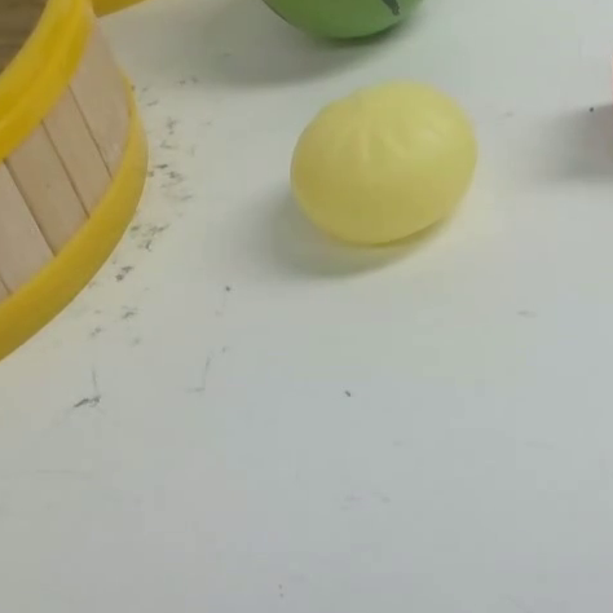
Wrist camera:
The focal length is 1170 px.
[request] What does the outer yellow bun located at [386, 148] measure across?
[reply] 52 millimetres
